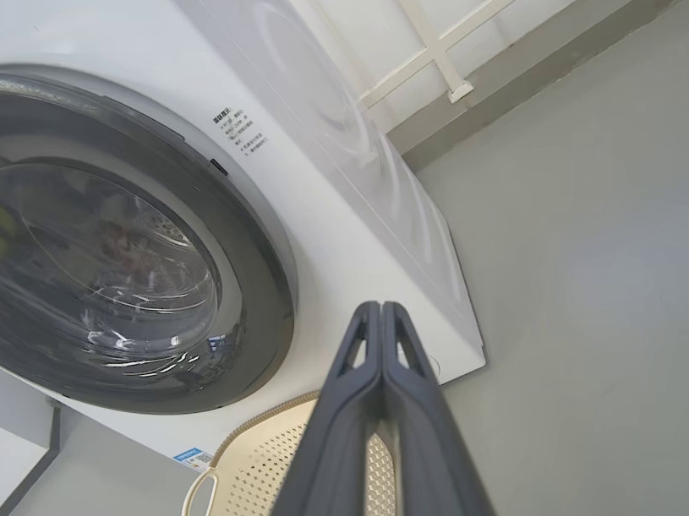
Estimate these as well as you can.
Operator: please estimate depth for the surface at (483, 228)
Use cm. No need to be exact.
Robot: The camera is separated from the surface at (483, 228) by 83cm.
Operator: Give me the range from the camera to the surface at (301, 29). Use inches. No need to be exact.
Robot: Looking through the camera, the surface at (301, 29) is about 23in away.
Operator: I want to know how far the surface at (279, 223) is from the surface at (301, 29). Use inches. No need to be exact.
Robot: The direct distance between the surface at (279, 223) and the surface at (301, 29) works out to 13in.
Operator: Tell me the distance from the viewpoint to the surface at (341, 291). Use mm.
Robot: The surface at (341, 291) appears at a camera distance of 499mm.
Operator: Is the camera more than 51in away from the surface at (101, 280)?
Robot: No.
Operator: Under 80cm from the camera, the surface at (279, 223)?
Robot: Yes.
